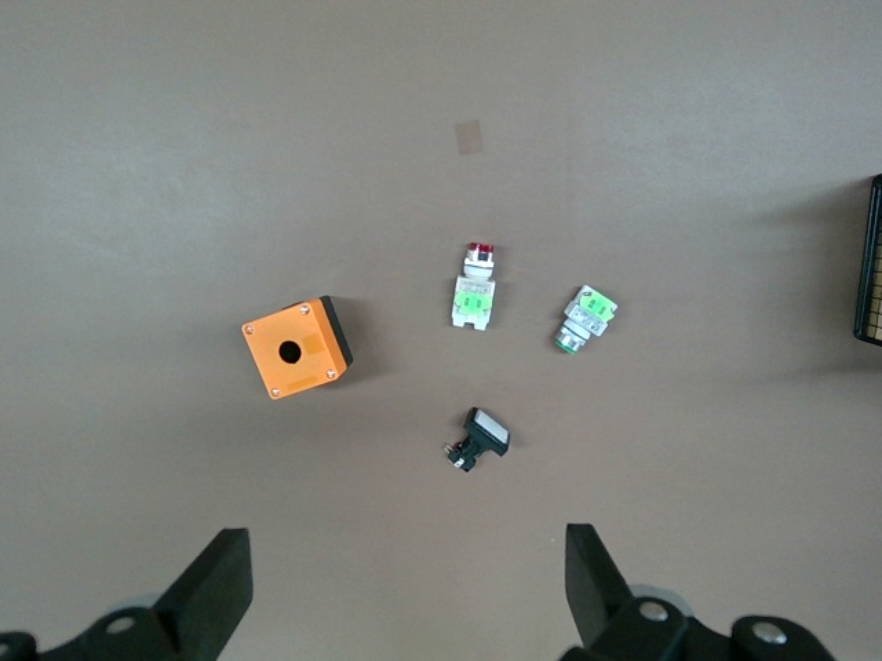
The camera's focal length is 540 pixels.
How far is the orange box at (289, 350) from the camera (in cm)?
51.1
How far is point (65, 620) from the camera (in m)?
0.64
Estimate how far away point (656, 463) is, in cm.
56.0
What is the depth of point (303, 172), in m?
0.52
